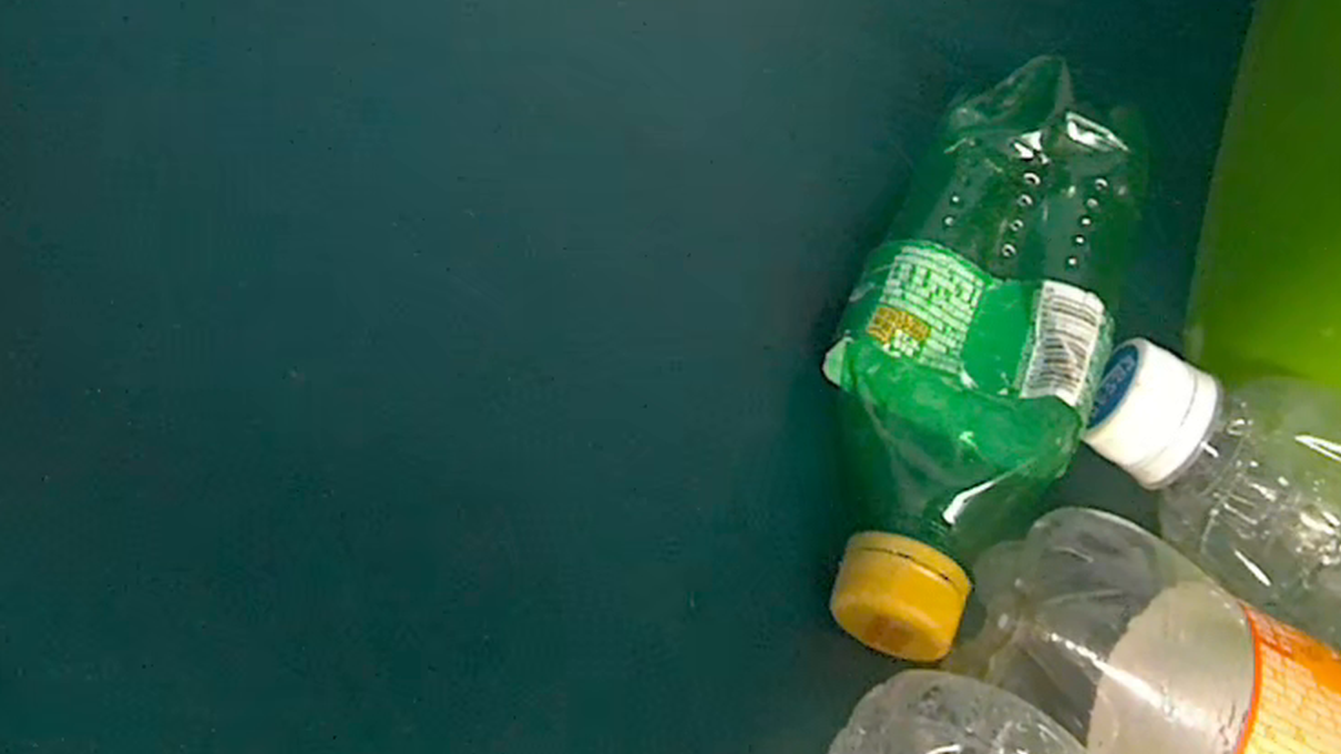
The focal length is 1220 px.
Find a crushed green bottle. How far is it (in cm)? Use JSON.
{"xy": [968, 354], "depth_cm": 30.9}
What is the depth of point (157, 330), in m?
0.279
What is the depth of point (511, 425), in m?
0.298
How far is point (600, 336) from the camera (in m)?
0.315
